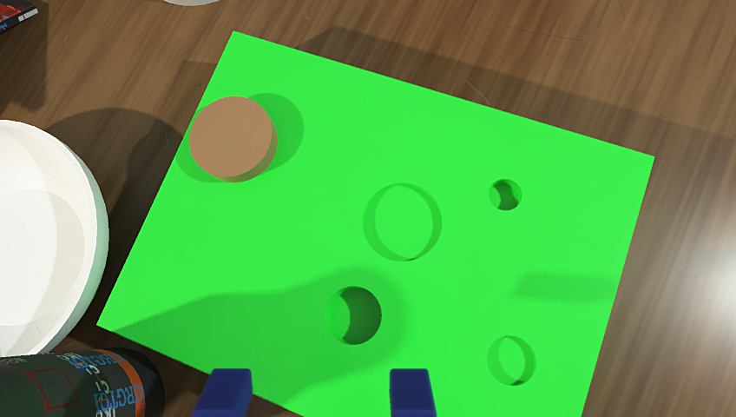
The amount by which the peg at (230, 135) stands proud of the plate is 0.8 centimeters.
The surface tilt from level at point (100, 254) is 81 degrees.
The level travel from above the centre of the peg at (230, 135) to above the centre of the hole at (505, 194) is 10.0 centimeters.
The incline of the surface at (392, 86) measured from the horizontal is 0 degrees.
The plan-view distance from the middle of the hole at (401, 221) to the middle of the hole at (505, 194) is 3.7 centimeters.
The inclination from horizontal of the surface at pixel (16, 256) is 0 degrees.
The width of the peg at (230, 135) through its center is 3.1 centimeters.
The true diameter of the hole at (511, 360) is 1.6 centimeters.
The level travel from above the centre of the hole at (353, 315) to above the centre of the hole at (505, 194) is 6.7 centimeters.
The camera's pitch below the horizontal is 76 degrees.
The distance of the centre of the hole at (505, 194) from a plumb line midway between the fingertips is 7.7 centimeters.
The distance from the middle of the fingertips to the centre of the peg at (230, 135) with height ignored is 9.0 centimeters.
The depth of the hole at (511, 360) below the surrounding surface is 0.3 centimeters.
